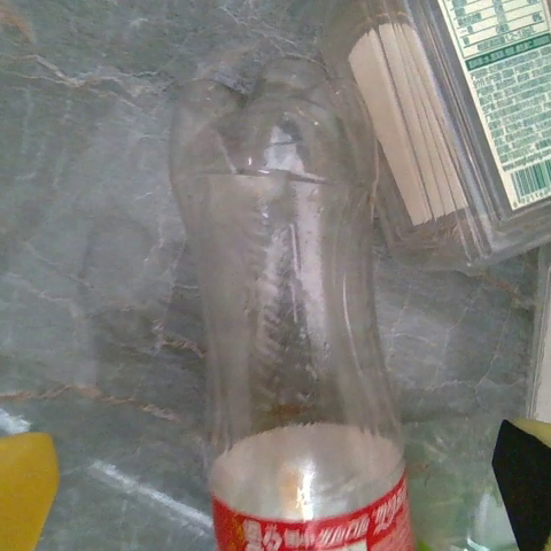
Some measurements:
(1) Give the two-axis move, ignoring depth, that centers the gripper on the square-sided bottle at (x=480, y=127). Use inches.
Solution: Right by 2.2 inches, up by 2.2 inches
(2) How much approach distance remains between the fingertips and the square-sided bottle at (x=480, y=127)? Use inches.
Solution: ~2.3 inches
